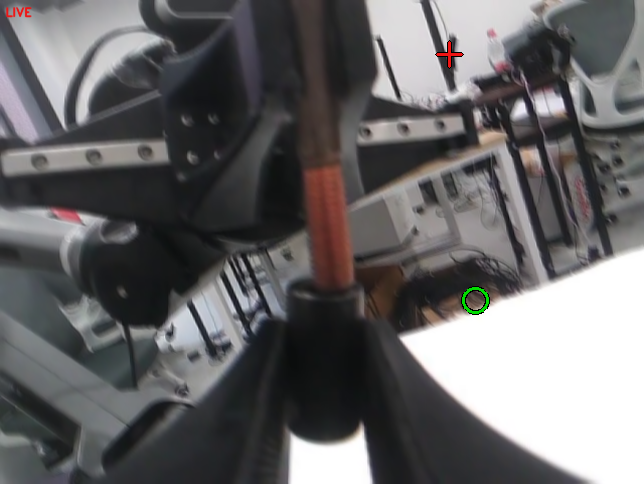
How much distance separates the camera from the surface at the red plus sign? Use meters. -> Roughly 2.00 m.
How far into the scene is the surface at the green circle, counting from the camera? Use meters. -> 1.86 m or so.
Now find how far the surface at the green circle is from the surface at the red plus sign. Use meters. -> Best guess: 0.98 m.
